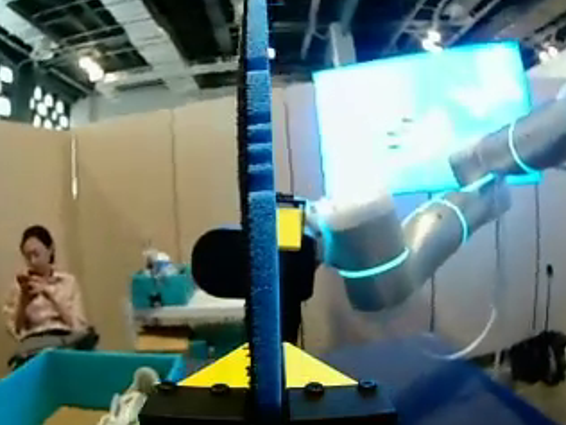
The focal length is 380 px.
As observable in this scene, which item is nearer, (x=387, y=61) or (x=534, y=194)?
(x=387, y=61)

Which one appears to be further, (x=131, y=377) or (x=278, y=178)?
(x=278, y=178)

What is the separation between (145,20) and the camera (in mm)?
4479

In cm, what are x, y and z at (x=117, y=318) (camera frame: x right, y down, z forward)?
(-118.7, 77.2, 247.7)

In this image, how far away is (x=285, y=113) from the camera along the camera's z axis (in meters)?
2.264

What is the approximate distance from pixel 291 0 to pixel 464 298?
4614 mm

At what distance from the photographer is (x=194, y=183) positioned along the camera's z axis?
2399mm

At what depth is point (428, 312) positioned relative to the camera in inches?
85.54

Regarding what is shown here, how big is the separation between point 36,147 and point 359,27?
5070mm

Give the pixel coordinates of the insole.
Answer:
(258, 212)

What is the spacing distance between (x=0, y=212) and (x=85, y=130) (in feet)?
2.955

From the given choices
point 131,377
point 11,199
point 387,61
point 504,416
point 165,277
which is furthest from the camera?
point 11,199

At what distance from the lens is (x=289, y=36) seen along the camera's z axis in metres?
5.584

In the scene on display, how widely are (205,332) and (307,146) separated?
48.34 inches

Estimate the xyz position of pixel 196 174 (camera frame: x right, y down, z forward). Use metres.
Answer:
(-0.560, -0.242, 2.397)

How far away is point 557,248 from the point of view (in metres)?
2.087

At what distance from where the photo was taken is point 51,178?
2456 millimetres

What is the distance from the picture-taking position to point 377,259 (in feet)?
1.674
